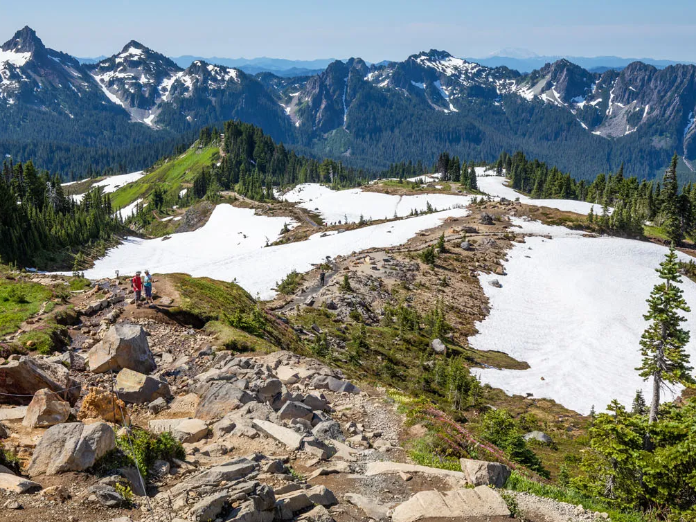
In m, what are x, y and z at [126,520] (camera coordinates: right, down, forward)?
(-4.63, 5.44, 9.94)

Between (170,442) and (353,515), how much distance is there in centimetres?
542

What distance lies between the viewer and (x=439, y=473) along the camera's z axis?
14826mm

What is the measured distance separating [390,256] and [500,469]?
5568 cm

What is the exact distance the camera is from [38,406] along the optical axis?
14.3 m

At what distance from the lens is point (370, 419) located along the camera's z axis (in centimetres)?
1979

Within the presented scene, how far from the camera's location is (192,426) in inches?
626

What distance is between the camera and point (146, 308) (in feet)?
92.7

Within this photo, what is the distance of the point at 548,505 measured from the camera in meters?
13.7

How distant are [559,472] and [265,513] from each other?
2109 cm

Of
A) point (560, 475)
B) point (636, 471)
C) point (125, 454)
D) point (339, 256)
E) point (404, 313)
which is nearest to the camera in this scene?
point (125, 454)

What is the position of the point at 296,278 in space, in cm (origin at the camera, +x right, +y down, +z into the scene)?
(-655, 225, 6123)

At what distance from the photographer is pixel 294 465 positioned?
48.3ft

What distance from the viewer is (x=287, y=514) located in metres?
11.6

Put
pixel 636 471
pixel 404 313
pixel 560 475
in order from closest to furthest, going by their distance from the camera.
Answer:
1. pixel 636 471
2. pixel 560 475
3. pixel 404 313

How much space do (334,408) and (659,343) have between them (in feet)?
47.9

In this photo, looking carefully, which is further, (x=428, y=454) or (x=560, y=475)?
(x=560, y=475)

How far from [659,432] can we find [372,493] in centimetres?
930

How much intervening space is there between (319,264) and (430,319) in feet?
71.8

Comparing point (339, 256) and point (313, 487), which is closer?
point (313, 487)

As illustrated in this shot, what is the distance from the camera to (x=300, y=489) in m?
12.6

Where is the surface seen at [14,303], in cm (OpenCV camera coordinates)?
(-2088, 270, 2897)

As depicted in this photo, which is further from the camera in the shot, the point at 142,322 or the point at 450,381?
the point at 450,381
